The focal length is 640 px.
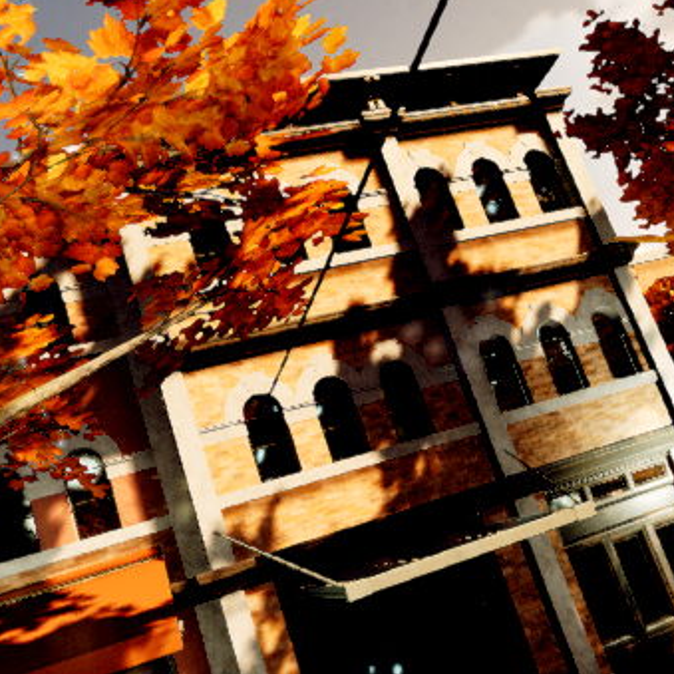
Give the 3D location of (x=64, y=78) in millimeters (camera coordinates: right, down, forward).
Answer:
(-1131, -1048, 2757)

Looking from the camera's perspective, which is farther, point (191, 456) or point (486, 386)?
point (486, 386)

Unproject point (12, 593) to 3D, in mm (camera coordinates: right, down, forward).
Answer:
(-3854, 3051, 7092)

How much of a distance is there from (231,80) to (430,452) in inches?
251

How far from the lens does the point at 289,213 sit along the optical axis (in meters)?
4.83

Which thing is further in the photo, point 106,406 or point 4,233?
point 106,406

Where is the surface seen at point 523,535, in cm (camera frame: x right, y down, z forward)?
(170, 183, 567)

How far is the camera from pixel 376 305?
29.5 ft

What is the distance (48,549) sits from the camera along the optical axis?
733 centimetres

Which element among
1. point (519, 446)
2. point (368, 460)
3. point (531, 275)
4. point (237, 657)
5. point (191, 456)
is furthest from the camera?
point (531, 275)

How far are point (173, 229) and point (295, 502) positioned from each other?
12.9 feet

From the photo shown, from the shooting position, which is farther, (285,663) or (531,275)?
(531,275)

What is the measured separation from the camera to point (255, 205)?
5181 millimetres

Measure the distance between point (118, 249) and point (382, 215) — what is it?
652 cm

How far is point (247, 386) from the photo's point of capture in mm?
8283

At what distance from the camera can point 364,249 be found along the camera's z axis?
9315mm

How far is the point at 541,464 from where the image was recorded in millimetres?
8768

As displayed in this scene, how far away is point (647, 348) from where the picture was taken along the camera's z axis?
976 centimetres

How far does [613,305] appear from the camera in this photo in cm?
1005

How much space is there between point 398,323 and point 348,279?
3.08ft

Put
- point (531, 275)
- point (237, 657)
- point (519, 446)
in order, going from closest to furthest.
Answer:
1. point (237, 657)
2. point (519, 446)
3. point (531, 275)

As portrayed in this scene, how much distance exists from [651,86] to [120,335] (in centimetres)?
685

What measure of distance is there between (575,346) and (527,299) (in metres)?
1.00
